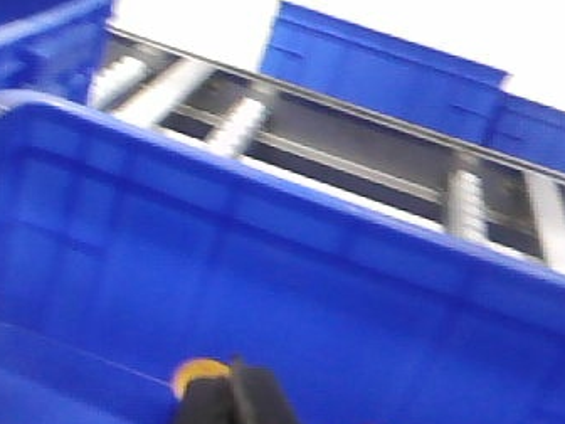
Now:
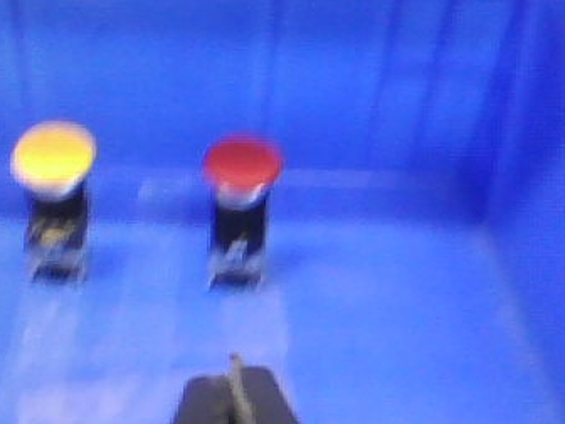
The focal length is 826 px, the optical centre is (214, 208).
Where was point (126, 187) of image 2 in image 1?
out of view
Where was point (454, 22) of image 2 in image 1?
out of view
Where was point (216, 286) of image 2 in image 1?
out of view
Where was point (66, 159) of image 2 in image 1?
hidden
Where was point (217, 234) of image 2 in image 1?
out of view
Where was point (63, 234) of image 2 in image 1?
out of view
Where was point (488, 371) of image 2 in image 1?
out of view
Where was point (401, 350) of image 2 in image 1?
out of view
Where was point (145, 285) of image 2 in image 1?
out of view
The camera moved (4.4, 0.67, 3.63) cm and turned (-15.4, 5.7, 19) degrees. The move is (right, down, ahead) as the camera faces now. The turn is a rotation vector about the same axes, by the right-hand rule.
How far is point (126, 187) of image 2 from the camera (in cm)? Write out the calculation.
Match in image 1: out of view, so can't triangulate
Depth: about 49.8 cm
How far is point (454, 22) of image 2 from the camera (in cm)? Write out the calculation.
Match in image 1: out of view, so can't triangulate
Depth: about 44.8 cm
